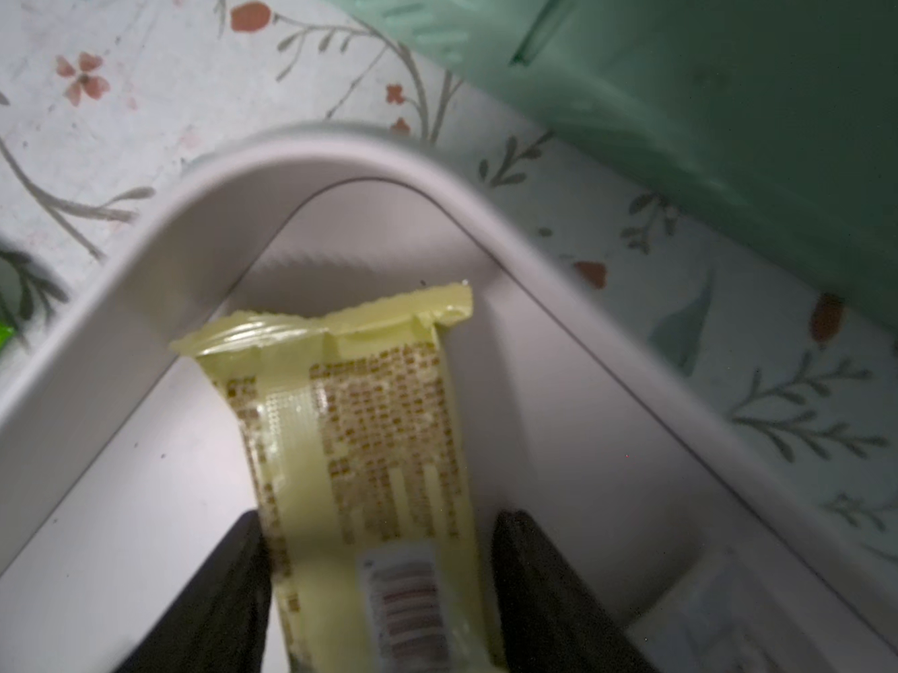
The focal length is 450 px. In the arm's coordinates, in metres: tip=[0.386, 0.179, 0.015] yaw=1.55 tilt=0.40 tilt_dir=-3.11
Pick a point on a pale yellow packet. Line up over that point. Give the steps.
Pale yellow packet: at (370, 440)
Going straight down, the gripper lands at: (391, 534)
Error right in the picture ≈ -0.004 m
Error up in the picture ≈ 0.025 m
Picture right, in the arm's axes = (cos(yaw), sin(yaw)) = (cos(1.55), sin(1.55)) = (0.021, 1.000)
Picture up, in the arm's axes = (-sin(yaw), cos(yaw)) = (-1.000, 0.021)
Move = error right × picture right + error up × picture up = -0.004 × (0.021, 1.000) + 0.025 × (-1.000, 0.021) = (-0.025, -0.003) m
Goal = tip + move = (0.386, 0.179) + (-0.025, -0.003) = (0.361, 0.176) m
Length of the move = √((-0.025)² + (-0.003)²) = 0.025 m
Already lined up (within 0.02 m)? 0.025 ≥ 0.02, so no
